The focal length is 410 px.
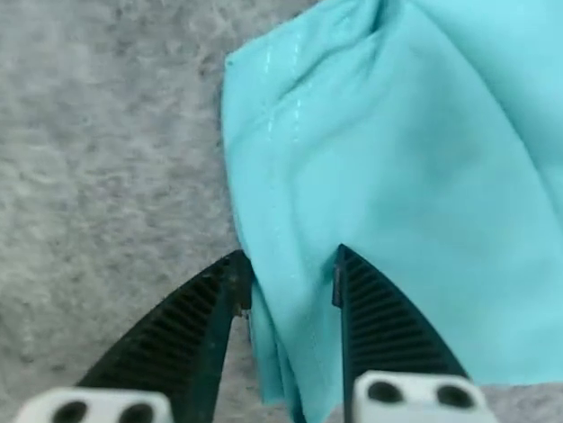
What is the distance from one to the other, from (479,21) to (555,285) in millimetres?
91

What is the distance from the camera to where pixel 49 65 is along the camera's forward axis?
0.297 feet

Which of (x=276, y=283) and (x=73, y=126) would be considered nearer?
(x=73, y=126)

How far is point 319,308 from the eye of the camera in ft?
0.424

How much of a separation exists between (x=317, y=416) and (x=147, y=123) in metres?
0.112

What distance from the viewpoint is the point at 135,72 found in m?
0.094

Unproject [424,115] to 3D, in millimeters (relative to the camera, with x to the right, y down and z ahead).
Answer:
(38, -26, 110)

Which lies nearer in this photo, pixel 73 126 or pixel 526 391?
pixel 73 126

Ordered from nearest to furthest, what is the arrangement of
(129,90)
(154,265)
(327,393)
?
(129,90) < (154,265) < (327,393)

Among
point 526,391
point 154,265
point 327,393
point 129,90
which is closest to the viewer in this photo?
point 129,90

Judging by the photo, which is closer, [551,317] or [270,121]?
[270,121]

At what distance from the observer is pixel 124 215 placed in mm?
110

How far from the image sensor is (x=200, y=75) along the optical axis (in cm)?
9.6

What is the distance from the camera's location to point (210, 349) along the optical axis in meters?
0.094

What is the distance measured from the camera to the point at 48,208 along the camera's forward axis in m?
0.106

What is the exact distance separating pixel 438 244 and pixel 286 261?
48 mm

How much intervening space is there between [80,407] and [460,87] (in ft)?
0.366

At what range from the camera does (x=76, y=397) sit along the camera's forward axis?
7.4 centimetres

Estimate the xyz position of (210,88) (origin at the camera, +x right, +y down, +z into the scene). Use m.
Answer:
(-0.017, -0.030, 0.098)

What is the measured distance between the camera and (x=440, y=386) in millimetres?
77

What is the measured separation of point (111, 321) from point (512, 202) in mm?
126

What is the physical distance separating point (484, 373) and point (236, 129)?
4.97 inches

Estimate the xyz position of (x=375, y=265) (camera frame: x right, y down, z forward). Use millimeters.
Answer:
(29, 17, 128)
